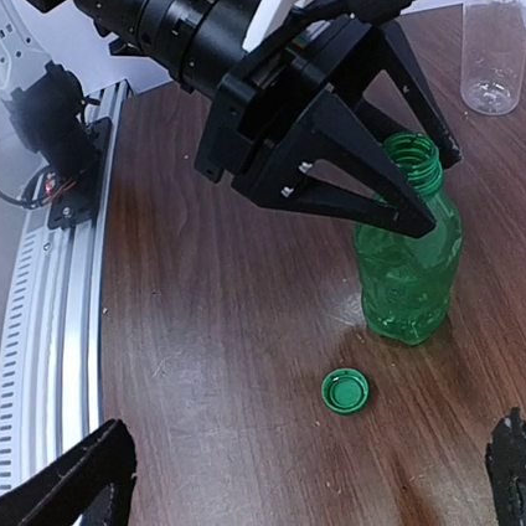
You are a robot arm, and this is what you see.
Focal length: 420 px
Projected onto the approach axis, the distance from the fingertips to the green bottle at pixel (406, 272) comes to 0.122 metres.
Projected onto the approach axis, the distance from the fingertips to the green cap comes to 0.141 metres.
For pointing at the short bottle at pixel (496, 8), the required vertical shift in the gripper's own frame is up.
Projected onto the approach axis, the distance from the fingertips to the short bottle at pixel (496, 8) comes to 0.314 metres.
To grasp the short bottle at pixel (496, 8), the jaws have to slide right.
